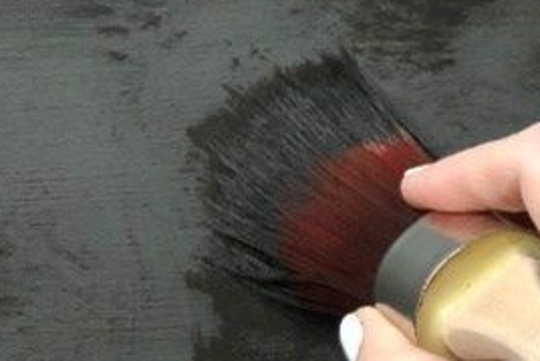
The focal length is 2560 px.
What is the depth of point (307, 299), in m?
0.714
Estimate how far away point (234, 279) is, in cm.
72.1
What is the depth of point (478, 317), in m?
0.628
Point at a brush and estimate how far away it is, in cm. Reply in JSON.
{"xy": [492, 301], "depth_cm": 63.0}
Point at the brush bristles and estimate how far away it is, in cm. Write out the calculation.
Pixel: (309, 184)
Opposite edges: (299, 305), (321, 59)
Size in the image = sqrt((321 - 299)^2 + (305 - 59)^2) = 247 px
True size: about 6.9 cm
Depth = focal length * true size / size in the image = 2560 * 6.9 / 247 = 71.5 cm
